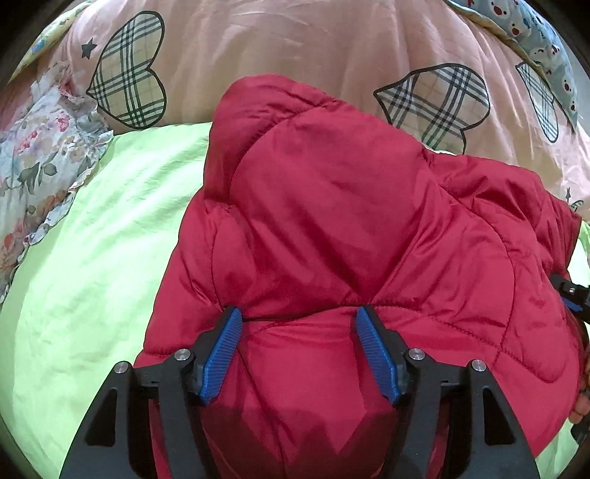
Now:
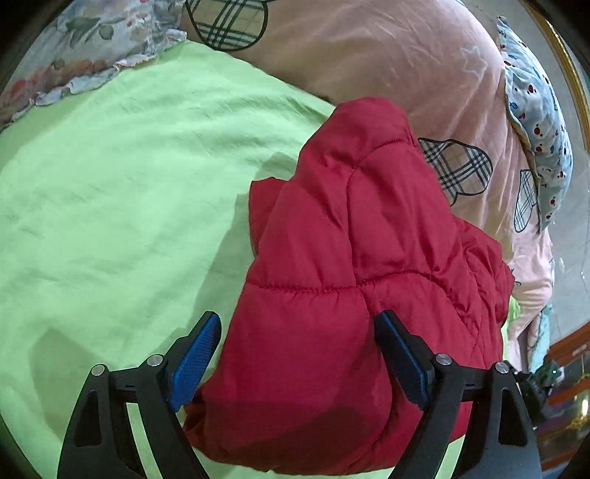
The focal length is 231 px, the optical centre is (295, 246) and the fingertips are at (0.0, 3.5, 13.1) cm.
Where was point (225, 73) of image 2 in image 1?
[147, 150]
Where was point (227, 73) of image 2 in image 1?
[149, 149]
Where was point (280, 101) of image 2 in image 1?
[199, 146]
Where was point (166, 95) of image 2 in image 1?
[109, 197]
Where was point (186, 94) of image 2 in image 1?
[121, 188]
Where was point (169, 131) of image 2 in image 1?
[116, 229]
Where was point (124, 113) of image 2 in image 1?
[86, 227]
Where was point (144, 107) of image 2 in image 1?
[97, 215]
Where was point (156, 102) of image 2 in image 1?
[104, 206]
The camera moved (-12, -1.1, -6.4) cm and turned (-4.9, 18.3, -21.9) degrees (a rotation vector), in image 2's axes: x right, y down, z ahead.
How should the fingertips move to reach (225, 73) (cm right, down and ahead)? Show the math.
Same point in image 1: (147, 150)
Lens distortion: too large to triangulate
Estimated depth ≈ 20.9 cm
Right of the camera ≈ -8.3 cm
Down from the camera ≈ -20.5 cm
Offset = (right, down, depth) - fingertips = (-8.3, -20.5, 20.9) - (0.0, 3.5, 13.1) = (-8.3, -24.0, 7.8) cm
Is that point where the fingertips would close? no
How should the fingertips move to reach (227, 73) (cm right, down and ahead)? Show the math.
Same point in image 1: (149, 149)
Lens distortion: too large to triangulate
Estimated depth ≈ 21.1 cm
Right of the camera ≈ -8.1 cm
Down from the camera ≈ -20.7 cm
Offset = (right, down, depth) - fingertips = (-8.1, -20.7, 21.1) - (0.0, 3.5, 13.1) = (-8.1, -24.2, 8.0) cm
Is that point where the fingertips would close? no
